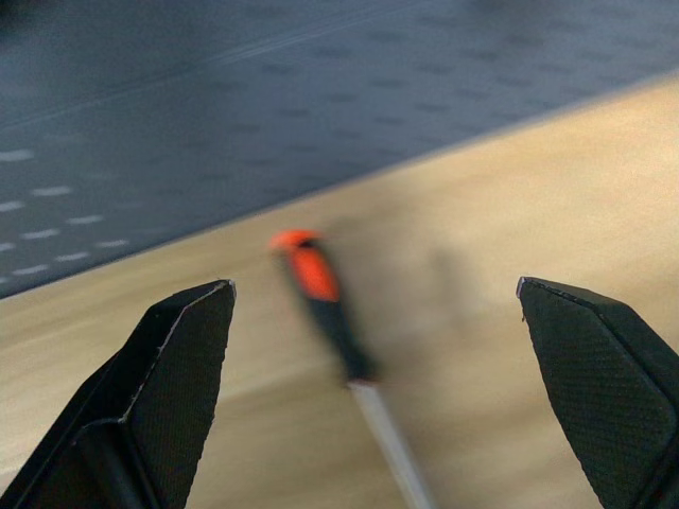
Operator: Point <556, 350> or the screwdriver at <332, 308>, which one's closer?
Robot: point <556, 350>
Operator: From where the camera sits, does point <431, 432> lie nearer than point <309, 206>? Answer yes or no.
Robot: yes
Operator: I'd like the distance from the camera to point <169, 273>.
Robot: about 9.5 inches
Operator: What distance separates point <7, 388> from the camera?
Robot: about 8.7 inches
Operator: how about point <422, 344>, is it farther than 14 inches from the camera
Answer yes or no.
Robot: no
Operator: Compute the depth of point <570, 102> in camera coordinates.
Robot: about 10.4 inches
Operator: Can you estimate how far the screwdriver at <332, 308> is from point <431, 432>?
Robot: about 2.9 inches
